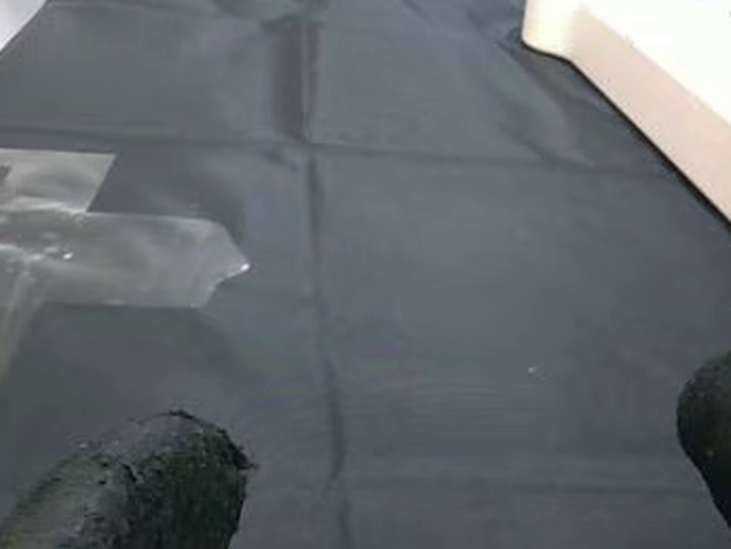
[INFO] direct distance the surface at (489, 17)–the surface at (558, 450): 41.7 cm
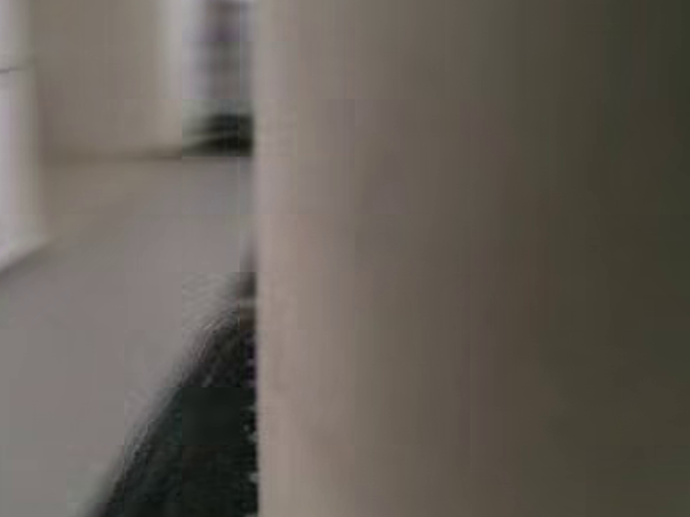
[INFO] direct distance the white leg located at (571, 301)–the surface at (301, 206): 2.3 cm
